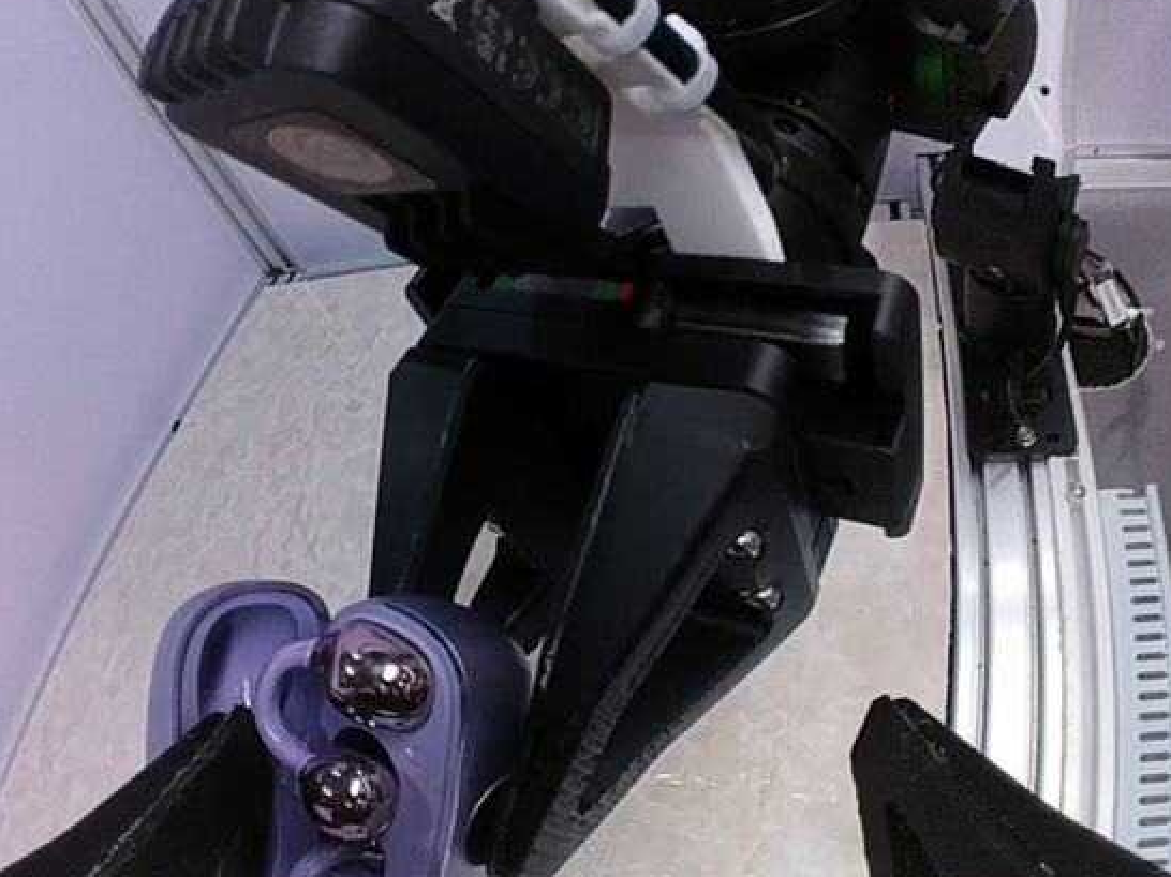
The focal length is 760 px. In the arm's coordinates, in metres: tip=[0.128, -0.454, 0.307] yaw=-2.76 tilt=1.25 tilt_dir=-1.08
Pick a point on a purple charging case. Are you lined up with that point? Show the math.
Purple charging case: pixel (277, 640)
Where the gripper would land if it went straight down: (558, 755)
Error right in the picture ≈ -0.034 m
Error up in the picture ≈ 0.014 m
Picture right, in the arm's axes = (cos(yaw), sin(yaw)) = (cos(-2.76), sin(-2.76)) = (-0.928, -0.372)
Picture up, in the arm's axes = (-sin(yaw), cos(yaw)) = (0.372, -0.928)
Move = error right × picture right + error up × picture up = -0.034 × (-0.928, -0.372) + 0.014 × (0.372, -0.928) = (0.037, 0.000) m
Target = tip + move = (0.128, -0.454) + (0.037, 0.000) = (0.165, -0.454) m
Length of the move = √(0.037² + 0.000²) = 0.037 m
Lined up (within 0.02 m)? 0.037 ≥ 0.02, so no
